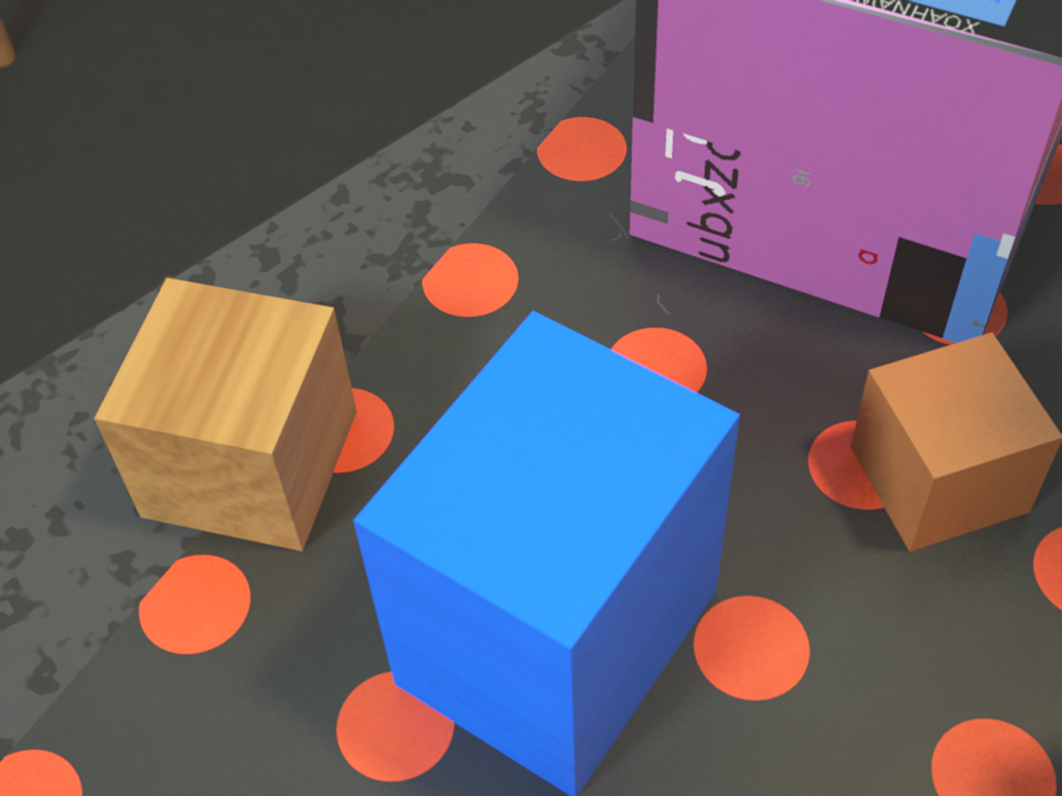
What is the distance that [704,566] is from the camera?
0.241 metres

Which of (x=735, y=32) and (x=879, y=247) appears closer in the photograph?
(x=735, y=32)

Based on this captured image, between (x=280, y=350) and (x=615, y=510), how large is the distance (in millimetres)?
75

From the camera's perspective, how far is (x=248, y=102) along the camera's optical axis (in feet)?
5.039

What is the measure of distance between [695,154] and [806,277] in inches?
1.34

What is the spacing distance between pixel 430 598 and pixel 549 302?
0.326 feet

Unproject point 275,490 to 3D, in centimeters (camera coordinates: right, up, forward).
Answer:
(-4.3, -1.5, 25.0)

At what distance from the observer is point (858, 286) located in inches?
11.29

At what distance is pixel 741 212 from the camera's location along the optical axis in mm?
286

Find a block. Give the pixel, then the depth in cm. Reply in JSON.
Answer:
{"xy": [550, 547], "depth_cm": 20.4}

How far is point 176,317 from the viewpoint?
0.846 feet

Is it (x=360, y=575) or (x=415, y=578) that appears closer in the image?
(x=415, y=578)

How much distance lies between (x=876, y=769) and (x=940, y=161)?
0.333 feet

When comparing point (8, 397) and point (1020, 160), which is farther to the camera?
point (8, 397)

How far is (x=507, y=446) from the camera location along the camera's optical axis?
21.4 cm

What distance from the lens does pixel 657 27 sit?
0.853 ft

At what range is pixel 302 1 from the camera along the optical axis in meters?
1.626

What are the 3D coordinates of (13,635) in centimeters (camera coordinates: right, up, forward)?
(-8.9, -4.1, 25.8)
